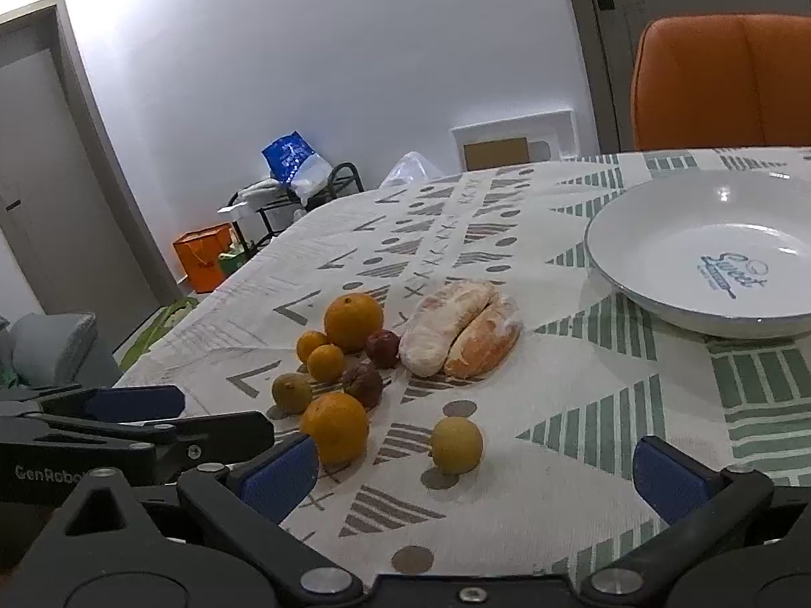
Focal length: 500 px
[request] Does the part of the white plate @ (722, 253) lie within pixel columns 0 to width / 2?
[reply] no
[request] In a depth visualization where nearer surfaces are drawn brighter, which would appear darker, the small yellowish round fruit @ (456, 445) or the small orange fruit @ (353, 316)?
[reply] the small orange fruit
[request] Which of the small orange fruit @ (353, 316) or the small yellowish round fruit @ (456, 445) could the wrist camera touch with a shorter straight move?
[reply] the small yellowish round fruit
